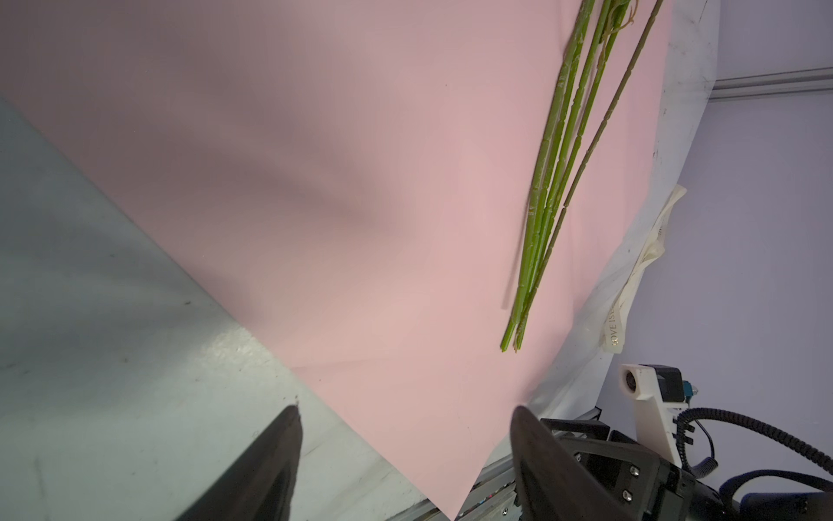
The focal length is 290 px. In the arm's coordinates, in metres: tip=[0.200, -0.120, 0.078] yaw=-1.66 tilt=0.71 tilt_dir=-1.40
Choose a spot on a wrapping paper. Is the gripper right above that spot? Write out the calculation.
Wrapping paper: pixel (313, 142)
Spot straight below the gripper: (319, 336)
Offset right in the image ≈ 0.005 m (measured parallel to the ground, though from here the point appears left of the landing spot)
Offset up in the image ≈ 0.083 m
Image right, in the arm's axes = (cos(yaw), sin(yaw)) = (cos(-1.66), sin(-1.66)) = (-0.089, -0.996)
Image up, in the arm's axes = (-sin(yaw), cos(yaw)) = (0.996, -0.089)
Move = offset right × image right + offset up × image up = 0.005 × (-0.089, -0.996) + 0.083 × (0.996, -0.089) = (0.082, -0.012) m
Target = tip + move = (0.200, -0.120) + (0.082, -0.012) = (0.282, -0.132) m
Length of the move = √(0.082² + (-0.012)²) = 0.083 m
Lined up (within 0.02 m)? 0.083 ≥ 0.02, so no
